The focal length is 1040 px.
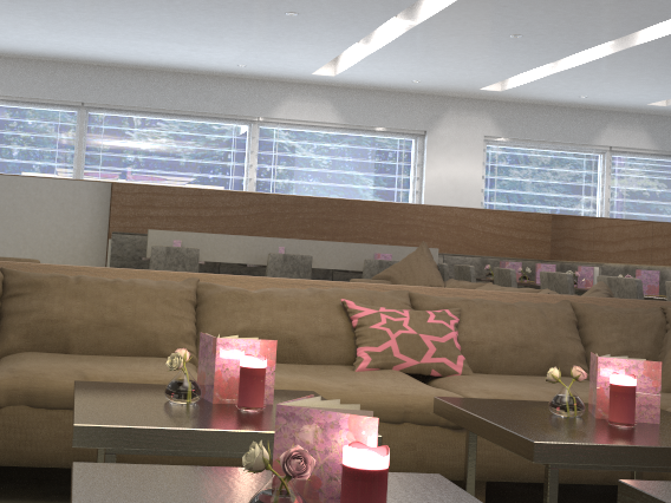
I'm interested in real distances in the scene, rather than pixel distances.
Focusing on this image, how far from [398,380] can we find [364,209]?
0.87 metres

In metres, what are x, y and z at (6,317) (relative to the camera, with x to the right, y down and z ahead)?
(-1.11, 0.22, 3.48)

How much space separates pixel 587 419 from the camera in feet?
9.14

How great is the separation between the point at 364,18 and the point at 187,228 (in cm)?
401

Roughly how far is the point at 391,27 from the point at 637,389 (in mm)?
5888

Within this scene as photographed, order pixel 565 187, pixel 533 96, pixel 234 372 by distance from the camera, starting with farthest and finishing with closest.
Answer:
pixel 565 187 > pixel 533 96 > pixel 234 372

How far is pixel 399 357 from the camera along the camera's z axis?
144 inches

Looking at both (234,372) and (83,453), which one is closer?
(234,372)

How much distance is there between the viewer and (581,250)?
431 cm

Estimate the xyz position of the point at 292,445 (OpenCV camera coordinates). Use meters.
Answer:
(-0.06, 0.28, 1.54)

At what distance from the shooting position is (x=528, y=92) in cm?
1050

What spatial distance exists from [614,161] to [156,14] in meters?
5.94

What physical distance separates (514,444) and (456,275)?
174 centimetres

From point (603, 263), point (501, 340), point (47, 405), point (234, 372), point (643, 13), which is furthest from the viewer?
point (643, 13)

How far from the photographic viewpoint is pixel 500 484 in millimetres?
3916

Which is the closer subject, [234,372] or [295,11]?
[234,372]

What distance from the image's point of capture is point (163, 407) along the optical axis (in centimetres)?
244

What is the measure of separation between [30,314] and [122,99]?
7.01m

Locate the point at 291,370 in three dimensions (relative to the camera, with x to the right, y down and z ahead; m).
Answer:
(-0.15, 0.40, 3.54)

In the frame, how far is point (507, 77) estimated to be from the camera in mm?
9687

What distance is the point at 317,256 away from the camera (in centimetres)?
405

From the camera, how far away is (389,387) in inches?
130

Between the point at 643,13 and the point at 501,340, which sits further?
the point at 643,13
